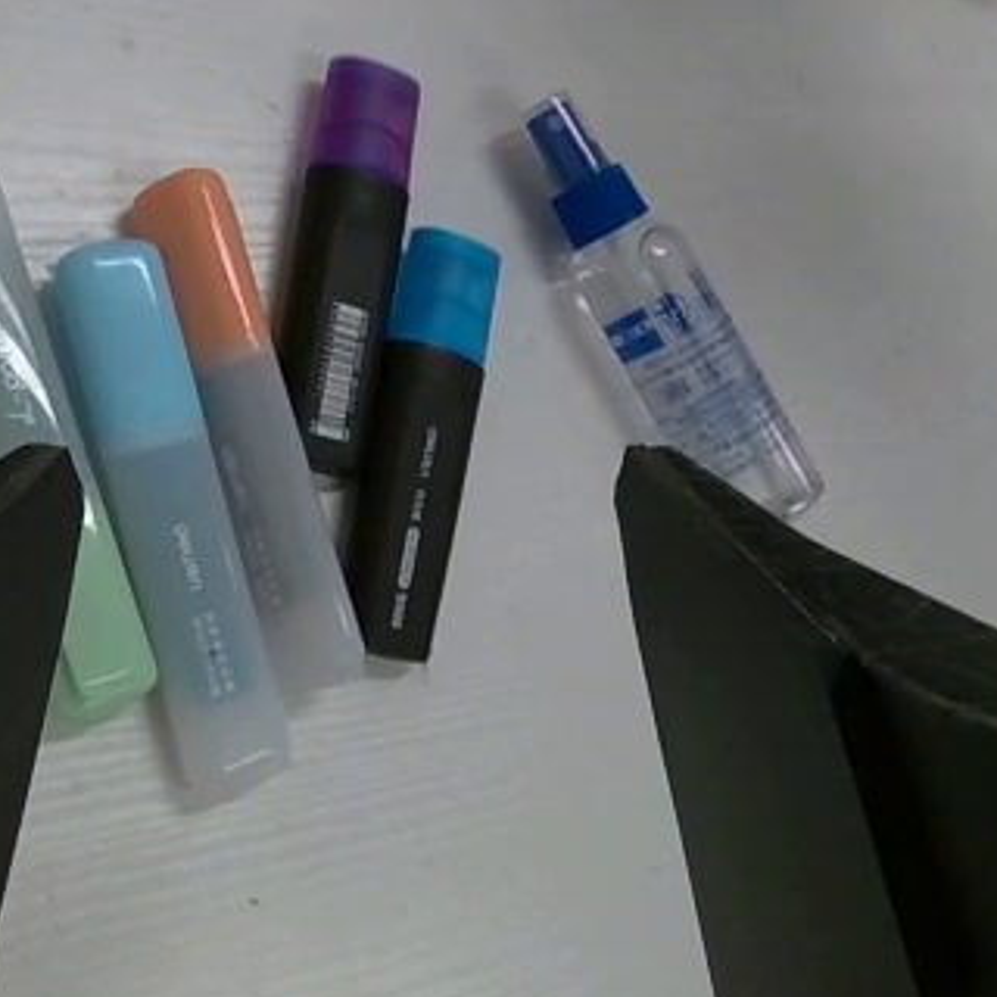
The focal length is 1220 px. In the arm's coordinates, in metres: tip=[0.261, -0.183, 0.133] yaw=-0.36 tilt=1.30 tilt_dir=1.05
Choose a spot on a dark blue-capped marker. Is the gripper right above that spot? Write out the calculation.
Dark blue-capped marker: at (428, 434)
Where the gripper would land: (68, 605)
Gap right in the picture ≈ 0.078 m
Gap up in the picture ≈ 0.043 m
Picture right, in the arm's axes = (cos(yaw), sin(yaw)) = (cos(-0.36), sin(-0.36)) = (0.936, -0.352)
Picture up, in the arm's axes = (-sin(yaw), cos(yaw)) = (0.352, 0.936)
Move = gap right * picture right + gap up * picture up = 0.078 * (0.936, -0.352) + 0.043 * (0.352, 0.936) = (0.088, 0.013) m
New position = tip + move = (0.261, -0.183) + (0.088, 0.013) = (0.349, -0.170) m
Length of the move = sqrt(0.088^2 + 0.013^2) = 0.089 m
Lined up (within 0.02 m)? 0.089 >= 0.02, so no
